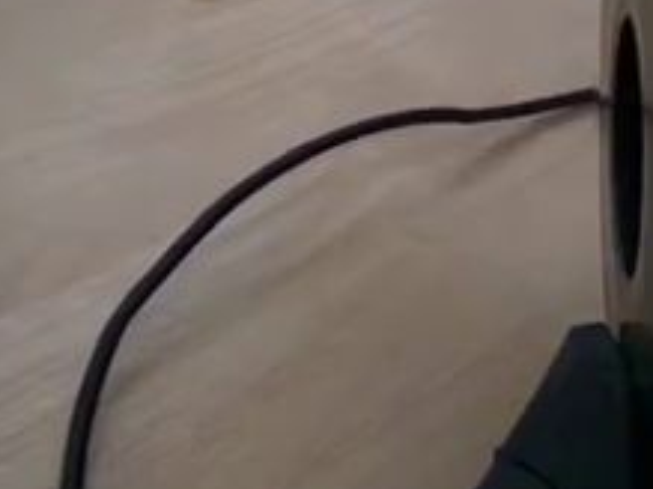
how far is the spot at pixel (x=234, y=126) from the spot at pixel (x=374, y=237) in real life
No need to be exact. Spell it out.
Answer:
three centimetres
what is distance of the spot at pixel (x=234, y=126) to the camera
No need to be exact. Spell it out.
Answer:
sixteen centimetres
need distance the spot at pixel (x=371, y=16) to the spot at pixel (x=421, y=174)
No need to be exact. Spell it out.
Answer:
five centimetres
I want to know how far the spot at pixel (x=514, y=460) is from the camera. No need to be exact. Spell it out.
Answer:
seven centimetres
